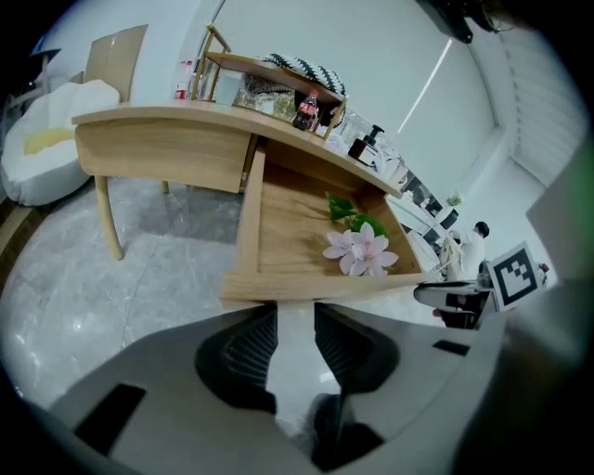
Which one is more in the foreground, the spot at pixel x=412, y=170 or the spot at pixel x=352, y=126? spot at pixel x=352, y=126
So how far away from us is the spot at pixel x=299, y=119 in this picture? Use mm. 441
What's the z-distance of the spot at pixel x=390, y=247 from the camera? Use mm. 303
How far is the spot at pixel x=298, y=340 from where the picture was taken? Use mm. 400
If I'm looking through this camera, how far away is the spot at pixel x=400, y=130? Use mm. 950
Taking depth into account, what's the distance between the spot at pixel x=390, y=247 and the spot at pixel x=209, y=314? Use mm. 526
From the camera, how far is the spot at pixel x=209, y=314? Use mm. 344
